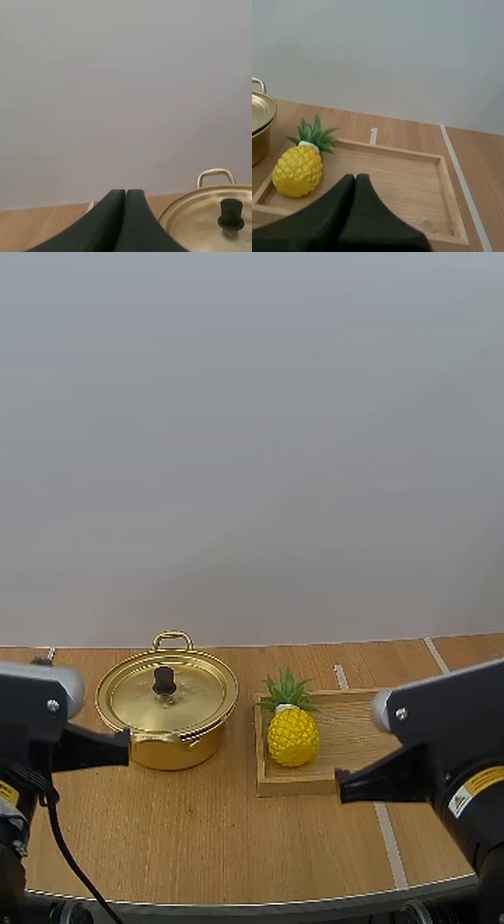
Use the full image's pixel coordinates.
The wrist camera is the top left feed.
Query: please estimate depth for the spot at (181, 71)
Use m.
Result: 0.44 meters
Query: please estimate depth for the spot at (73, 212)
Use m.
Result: 0.50 meters
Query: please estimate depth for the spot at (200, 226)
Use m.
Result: 0.29 meters
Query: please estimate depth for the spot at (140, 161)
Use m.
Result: 0.49 meters
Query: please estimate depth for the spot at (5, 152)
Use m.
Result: 0.51 meters
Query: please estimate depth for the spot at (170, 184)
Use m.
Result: 0.50 meters
